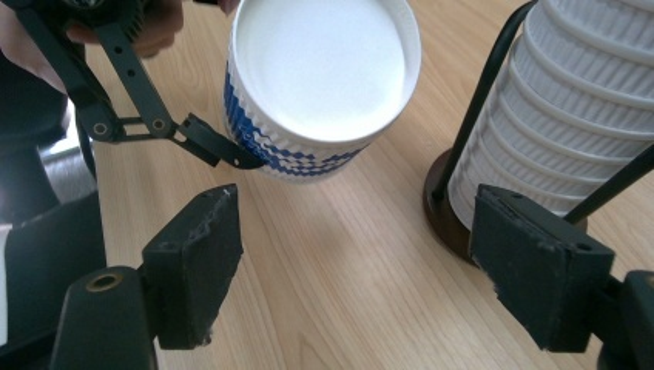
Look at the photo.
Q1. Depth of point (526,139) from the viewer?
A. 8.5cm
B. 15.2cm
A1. B

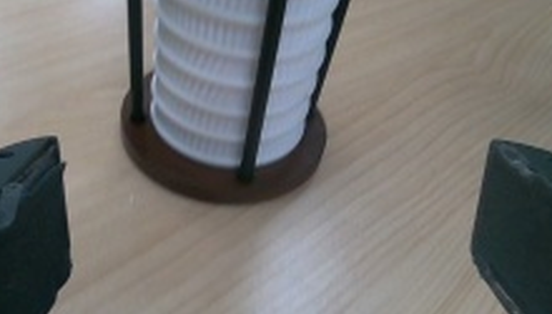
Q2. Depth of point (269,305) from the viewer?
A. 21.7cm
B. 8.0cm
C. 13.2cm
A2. A

